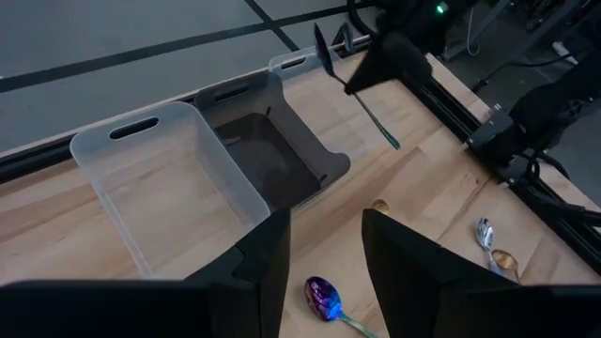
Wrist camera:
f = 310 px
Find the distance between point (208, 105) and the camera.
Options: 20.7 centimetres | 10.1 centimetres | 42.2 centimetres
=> 42.2 centimetres
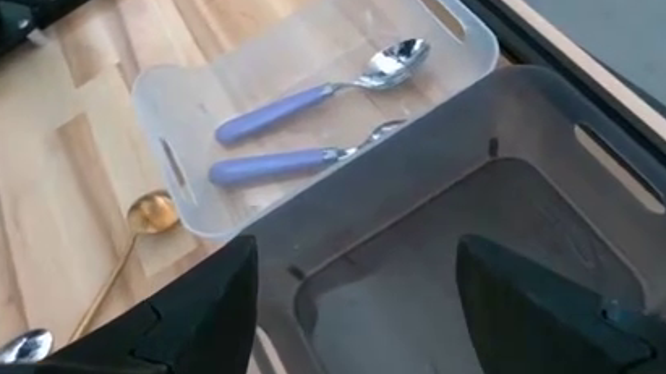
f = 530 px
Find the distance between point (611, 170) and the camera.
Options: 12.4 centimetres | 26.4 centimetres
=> 26.4 centimetres
